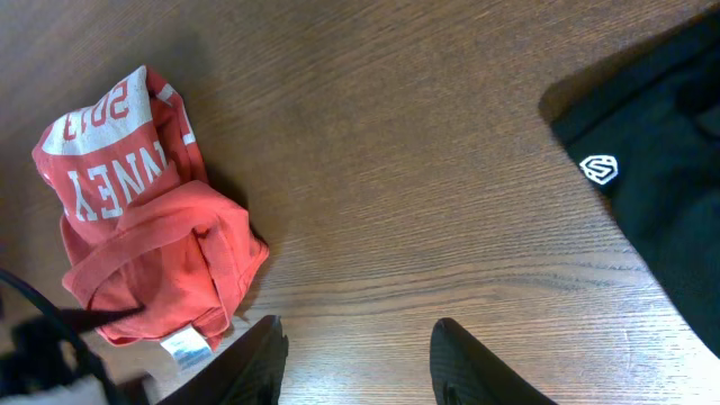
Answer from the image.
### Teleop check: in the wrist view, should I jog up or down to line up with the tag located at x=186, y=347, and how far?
Down: 17.5 cm.

